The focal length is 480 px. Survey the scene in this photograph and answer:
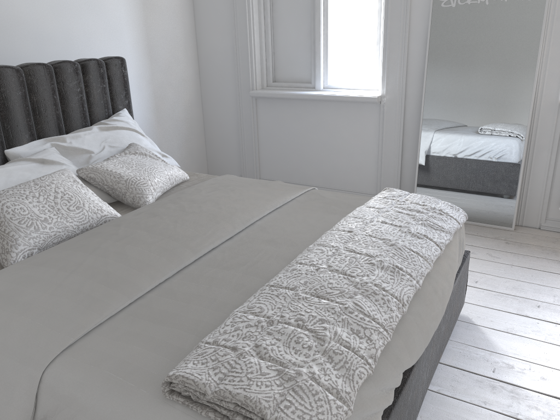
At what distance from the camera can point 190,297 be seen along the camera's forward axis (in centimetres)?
144

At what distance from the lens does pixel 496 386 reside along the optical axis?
182cm

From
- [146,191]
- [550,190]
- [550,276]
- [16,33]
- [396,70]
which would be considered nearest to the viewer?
[146,191]

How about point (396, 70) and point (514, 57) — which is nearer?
point (514, 57)

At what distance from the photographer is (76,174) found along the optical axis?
224cm

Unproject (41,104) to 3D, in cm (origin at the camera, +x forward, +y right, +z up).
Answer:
(247, -122, 53)

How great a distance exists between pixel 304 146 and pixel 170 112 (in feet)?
3.73

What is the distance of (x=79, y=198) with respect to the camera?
197cm

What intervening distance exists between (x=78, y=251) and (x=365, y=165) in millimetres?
2495

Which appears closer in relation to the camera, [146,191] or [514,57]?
[146,191]

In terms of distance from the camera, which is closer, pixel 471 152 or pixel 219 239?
pixel 219 239

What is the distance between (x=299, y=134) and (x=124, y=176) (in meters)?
1.95

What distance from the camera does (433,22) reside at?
10.2 feet

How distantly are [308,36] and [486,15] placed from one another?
134 centimetres

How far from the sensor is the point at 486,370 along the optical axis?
1.91 m

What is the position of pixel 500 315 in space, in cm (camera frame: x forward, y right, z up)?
(226, 103, -50)

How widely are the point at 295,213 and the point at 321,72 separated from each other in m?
2.00

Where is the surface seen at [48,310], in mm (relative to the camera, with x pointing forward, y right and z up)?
(1370, -653, -288)

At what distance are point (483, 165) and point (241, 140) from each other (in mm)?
1977

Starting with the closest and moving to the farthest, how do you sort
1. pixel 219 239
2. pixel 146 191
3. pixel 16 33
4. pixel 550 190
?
pixel 219 239 → pixel 146 191 → pixel 16 33 → pixel 550 190

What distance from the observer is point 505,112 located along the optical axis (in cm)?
303

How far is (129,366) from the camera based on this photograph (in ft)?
3.84

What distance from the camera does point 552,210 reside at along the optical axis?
3138mm
